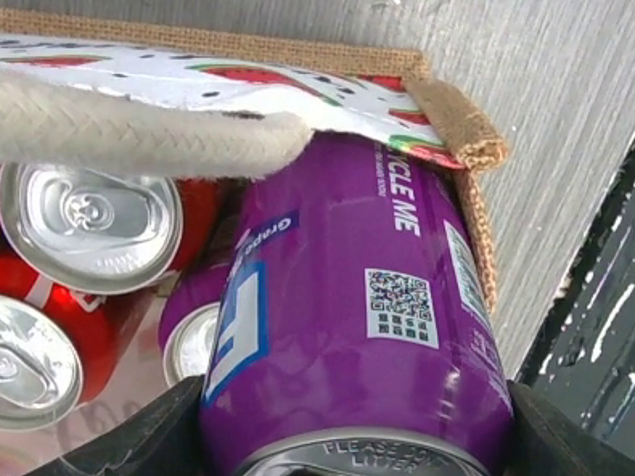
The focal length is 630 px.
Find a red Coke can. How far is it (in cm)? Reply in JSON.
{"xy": [16, 349], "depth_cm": 20.7}
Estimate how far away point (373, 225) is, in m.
0.131
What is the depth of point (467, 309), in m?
0.125
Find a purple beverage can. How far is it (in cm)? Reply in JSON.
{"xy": [356, 407], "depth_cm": 10.1}
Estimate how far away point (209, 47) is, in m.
0.268
